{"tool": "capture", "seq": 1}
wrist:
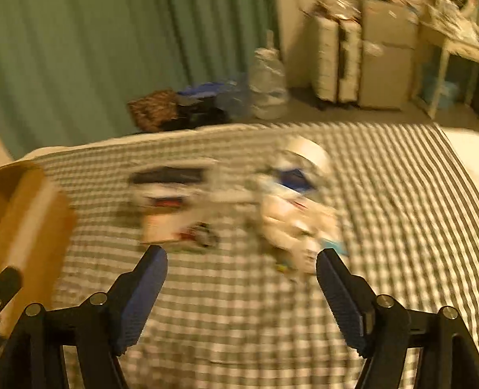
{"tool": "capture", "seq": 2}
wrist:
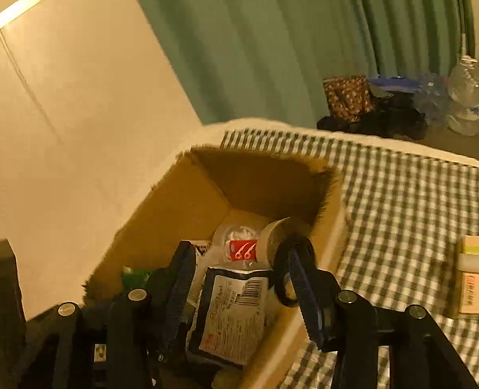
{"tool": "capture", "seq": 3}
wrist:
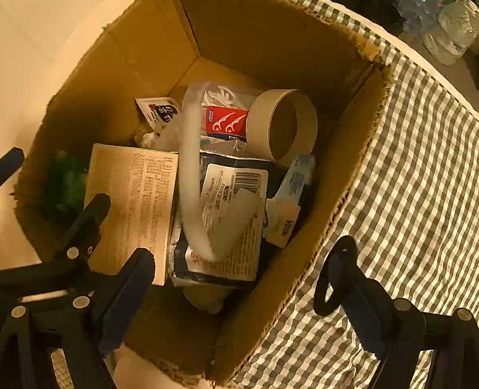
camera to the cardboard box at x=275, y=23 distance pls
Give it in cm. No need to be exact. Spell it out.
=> seventeen centimetres
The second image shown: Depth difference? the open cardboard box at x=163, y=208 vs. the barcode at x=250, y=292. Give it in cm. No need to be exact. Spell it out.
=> eight centimetres
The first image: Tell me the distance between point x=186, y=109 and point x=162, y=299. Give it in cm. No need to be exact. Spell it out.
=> one hundred fifty-four centimetres
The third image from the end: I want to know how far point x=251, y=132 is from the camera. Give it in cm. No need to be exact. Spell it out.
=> forty-four centimetres
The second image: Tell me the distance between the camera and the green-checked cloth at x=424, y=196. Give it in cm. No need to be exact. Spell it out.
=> twenty-eight centimetres
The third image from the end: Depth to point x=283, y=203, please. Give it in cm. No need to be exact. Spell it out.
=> thirty centimetres
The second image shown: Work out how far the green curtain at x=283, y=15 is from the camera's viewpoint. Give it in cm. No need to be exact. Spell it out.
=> eighty-three centimetres
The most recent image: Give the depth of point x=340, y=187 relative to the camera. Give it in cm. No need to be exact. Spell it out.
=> fourteen centimetres
